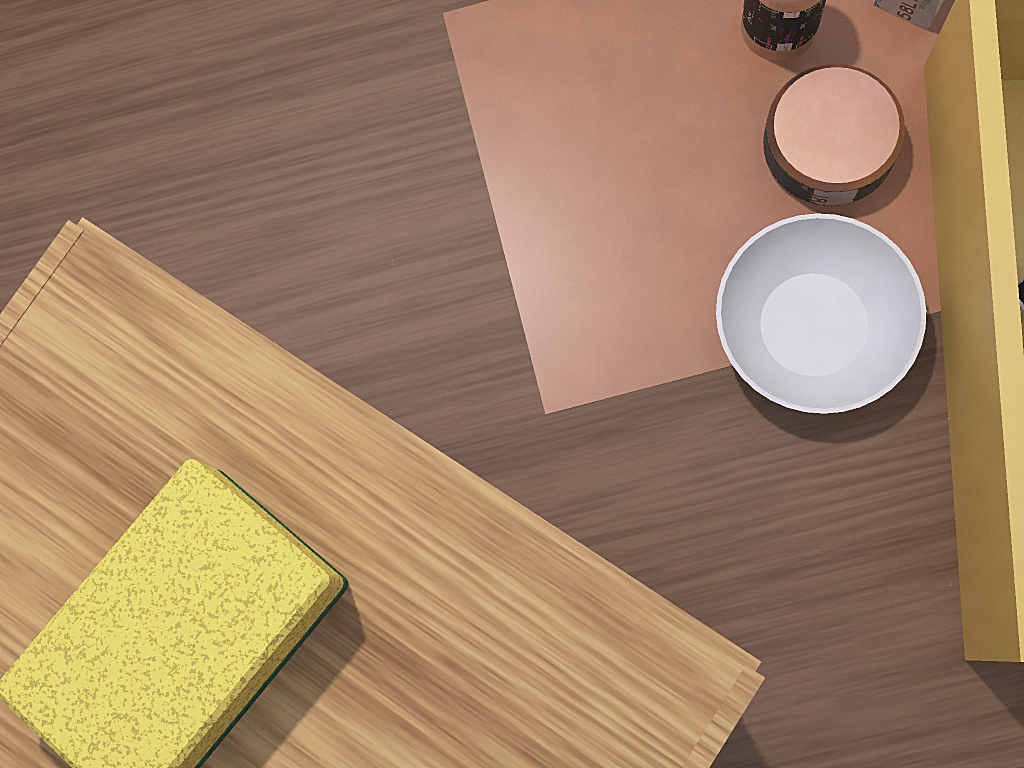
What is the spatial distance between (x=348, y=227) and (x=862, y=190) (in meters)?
0.33

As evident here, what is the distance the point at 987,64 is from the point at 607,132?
9.69 inches

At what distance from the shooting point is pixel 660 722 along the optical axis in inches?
15.92

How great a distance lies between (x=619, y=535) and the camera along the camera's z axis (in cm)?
81.5

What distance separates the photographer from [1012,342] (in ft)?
2.28

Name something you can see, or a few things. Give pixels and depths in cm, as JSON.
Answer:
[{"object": "can", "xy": [833, 134], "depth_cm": 81.6}]

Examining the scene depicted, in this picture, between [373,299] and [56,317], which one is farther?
[373,299]

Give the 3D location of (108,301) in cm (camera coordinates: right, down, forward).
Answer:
(-13.9, -2.8, 45.1)

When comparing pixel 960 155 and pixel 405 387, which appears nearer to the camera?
pixel 960 155

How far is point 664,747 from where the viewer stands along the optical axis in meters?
0.40

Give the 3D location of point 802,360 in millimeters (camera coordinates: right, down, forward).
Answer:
(182, -15, 821)

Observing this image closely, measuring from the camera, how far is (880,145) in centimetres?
81.1

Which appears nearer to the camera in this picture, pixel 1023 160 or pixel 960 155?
pixel 960 155

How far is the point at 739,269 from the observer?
2.666 ft

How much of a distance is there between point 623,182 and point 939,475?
0.897 ft

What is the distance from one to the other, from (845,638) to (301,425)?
468 millimetres

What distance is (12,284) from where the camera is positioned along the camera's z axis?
891mm

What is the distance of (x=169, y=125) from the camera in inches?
35.53
